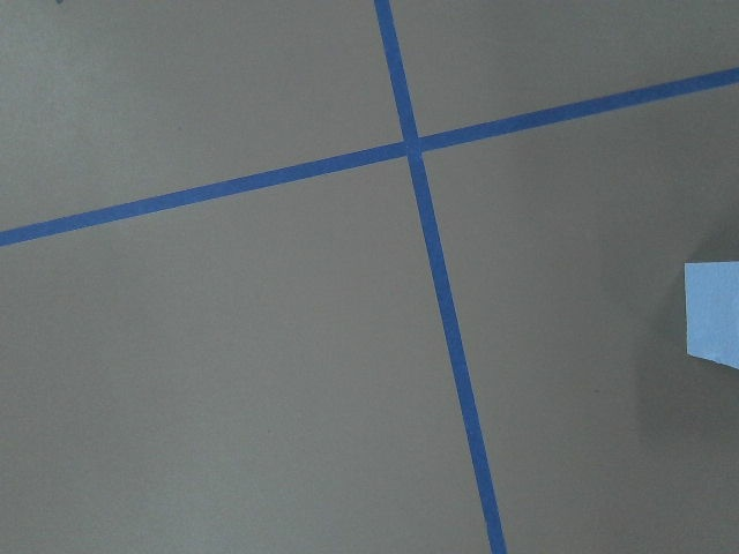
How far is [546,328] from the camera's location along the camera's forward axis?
35.4 cm

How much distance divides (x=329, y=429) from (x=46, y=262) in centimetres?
22.4

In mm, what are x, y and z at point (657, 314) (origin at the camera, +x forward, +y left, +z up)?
(351, -189, -23)

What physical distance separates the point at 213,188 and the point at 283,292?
0.084m

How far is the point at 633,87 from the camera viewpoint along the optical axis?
0.349 m

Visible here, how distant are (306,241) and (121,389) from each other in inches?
6.38

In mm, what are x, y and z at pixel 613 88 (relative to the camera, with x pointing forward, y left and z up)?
(349, -159, 125)

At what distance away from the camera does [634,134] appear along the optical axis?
1.146 ft

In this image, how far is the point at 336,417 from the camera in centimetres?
36.0

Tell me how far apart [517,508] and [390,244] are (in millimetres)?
195

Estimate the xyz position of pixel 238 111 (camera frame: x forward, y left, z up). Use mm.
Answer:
(359, 88, 113)

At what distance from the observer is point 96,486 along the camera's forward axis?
368mm

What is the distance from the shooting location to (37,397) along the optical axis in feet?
1.207

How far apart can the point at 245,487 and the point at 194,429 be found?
0.052 metres

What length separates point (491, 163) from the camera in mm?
353

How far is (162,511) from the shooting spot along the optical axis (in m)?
0.366

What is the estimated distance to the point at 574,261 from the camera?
35.2cm

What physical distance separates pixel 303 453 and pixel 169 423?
0.307 ft
